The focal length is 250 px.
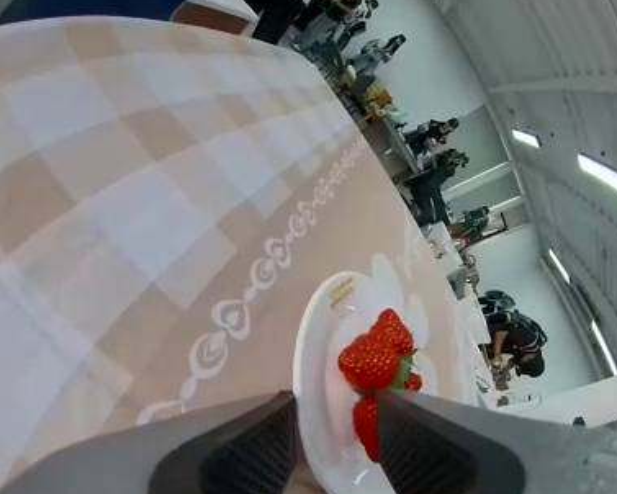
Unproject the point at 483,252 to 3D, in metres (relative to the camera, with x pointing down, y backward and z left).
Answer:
(0.058, -4.797, -3.958)

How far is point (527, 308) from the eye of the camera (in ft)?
12.74

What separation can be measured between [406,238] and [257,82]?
27.4 cm

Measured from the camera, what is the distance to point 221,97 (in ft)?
0.54

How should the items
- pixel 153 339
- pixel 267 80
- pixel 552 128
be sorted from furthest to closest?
pixel 552 128, pixel 267 80, pixel 153 339

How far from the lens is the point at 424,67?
4039 millimetres

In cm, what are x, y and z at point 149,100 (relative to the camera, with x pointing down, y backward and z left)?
(-8.2, -11.8, 8.9)

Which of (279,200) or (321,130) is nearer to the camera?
(279,200)

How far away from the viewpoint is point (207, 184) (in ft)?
0.42

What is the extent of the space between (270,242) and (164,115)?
0.310 feet

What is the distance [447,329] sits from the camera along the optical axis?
34.1 cm

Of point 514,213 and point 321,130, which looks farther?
point 514,213

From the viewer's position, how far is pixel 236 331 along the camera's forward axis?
107 millimetres

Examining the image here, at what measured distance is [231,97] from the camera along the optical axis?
0.17 metres

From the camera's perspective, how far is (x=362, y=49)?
406.9 cm

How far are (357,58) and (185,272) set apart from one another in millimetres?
5572

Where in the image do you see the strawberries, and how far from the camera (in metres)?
(377, 354), 0.122 metres

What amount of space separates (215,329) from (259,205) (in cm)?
8.1

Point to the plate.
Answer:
(319, 350)
